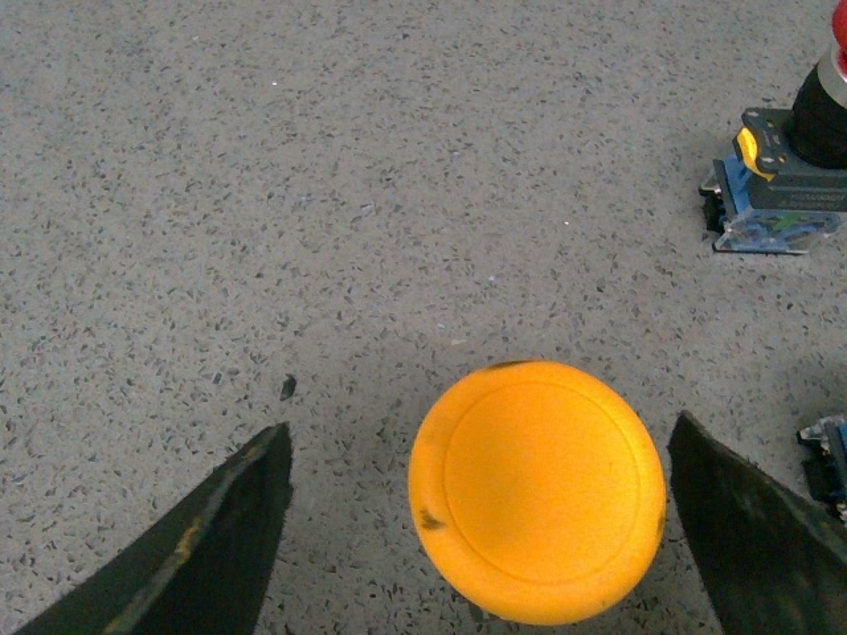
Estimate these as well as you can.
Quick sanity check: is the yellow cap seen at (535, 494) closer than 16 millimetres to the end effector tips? No.
